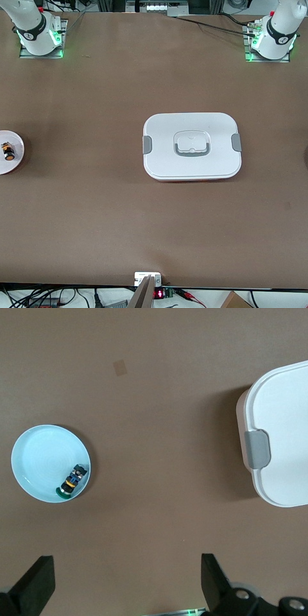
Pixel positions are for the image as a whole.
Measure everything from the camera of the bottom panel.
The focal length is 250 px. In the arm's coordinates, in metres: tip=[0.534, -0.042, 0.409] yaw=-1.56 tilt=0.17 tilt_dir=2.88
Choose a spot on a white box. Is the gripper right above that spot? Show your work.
White box: pixel (297, 436)
Spot straight below the gripper: (148, 445)
Gap right in the picture ≈ 0.248 m
Gap up in the picture ≈ 0.040 m
Picture right, in the arm's axes = (cos(yaw), sin(yaw)) = (cos(-1.56), sin(-1.56)) = (0.011, -1.000)
Picture up, in the arm's axes = (-sin(yaw), cos(yaw)) = (1.000, 0.011)
Move = gap right × picture right + gap up × picture up = 0.248 × (0.011, -1.000) + 0.040 × (1.000, 0.011) = (0.043, -0.248) m
Goal = tip + move = (0.534, -0.042) + (0.043, -0.248) = (0.577, -0.290) m
Length of the move = √(0.043² + (-0.248)²) = 0.252 m
Lined up (within 0.02 m)? 0.252 ≥ 0.02, so no
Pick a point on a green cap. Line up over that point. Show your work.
Green cap: pixel (71, 483)
Spot straight below the gripper: (148, 445)
Gap right in the picture ≈ -0.173 m
Gap up in the picture ≈ -0.075 m
Picture right, in the arm's axes = (cos(yaw), sin(yaw)) = (cos(-1.56), sin(-1.56)) = (0.011, -1.000)
Picture up, in the arm's axes = (-sin(yaw), cos(yaw)) = (1.000, 0.011)
Move = gap right × picture right + gap up × picture up = -0.173 × (0.011, -1.000) + (-0.075) × (1.000, 0.011) = (-0.077, 0.172) m
Goal = tip + move = (0.534, -0.042) + (-0.077, 0.172) = (0.457, 0.130) m
Length of the move = √((-0.077)² + 0.172²) = 0.188 m
Lined up already (within 0.02 m)? 0.188 ≥ 0.02, so no
